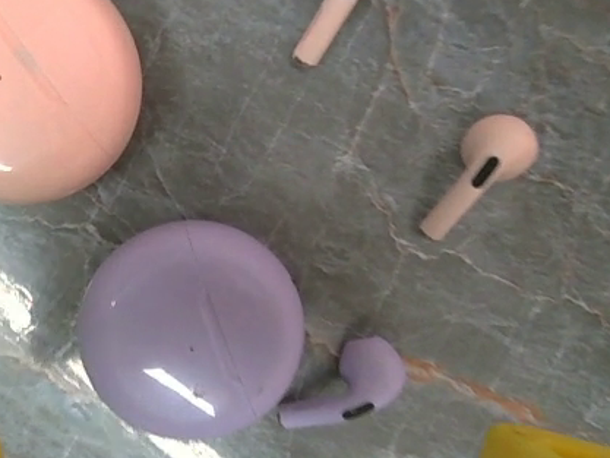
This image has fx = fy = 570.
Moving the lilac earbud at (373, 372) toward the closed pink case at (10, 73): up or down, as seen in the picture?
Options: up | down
up
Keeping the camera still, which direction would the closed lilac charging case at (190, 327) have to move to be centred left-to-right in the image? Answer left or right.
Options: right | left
right
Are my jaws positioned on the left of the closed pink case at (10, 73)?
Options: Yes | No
No
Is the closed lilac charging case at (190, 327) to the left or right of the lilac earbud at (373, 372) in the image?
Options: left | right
left
